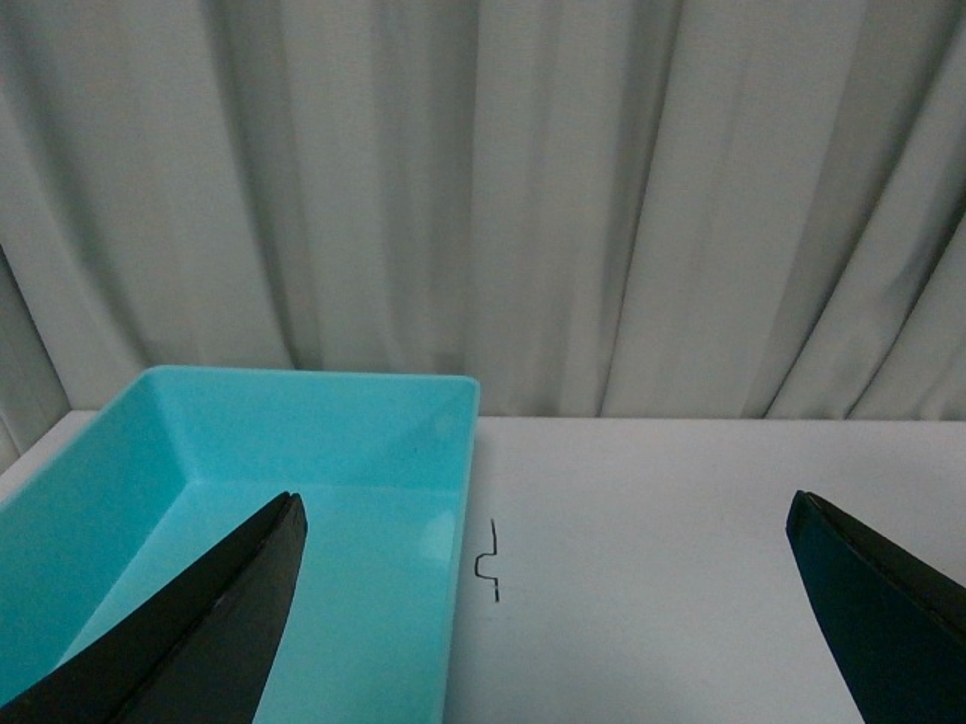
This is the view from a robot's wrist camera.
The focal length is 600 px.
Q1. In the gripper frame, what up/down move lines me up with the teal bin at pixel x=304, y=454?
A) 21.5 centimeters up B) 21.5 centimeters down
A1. B)

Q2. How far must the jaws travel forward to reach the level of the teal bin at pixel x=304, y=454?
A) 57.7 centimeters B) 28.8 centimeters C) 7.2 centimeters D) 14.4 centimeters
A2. B)

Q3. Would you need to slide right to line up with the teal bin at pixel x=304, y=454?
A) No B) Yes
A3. A)

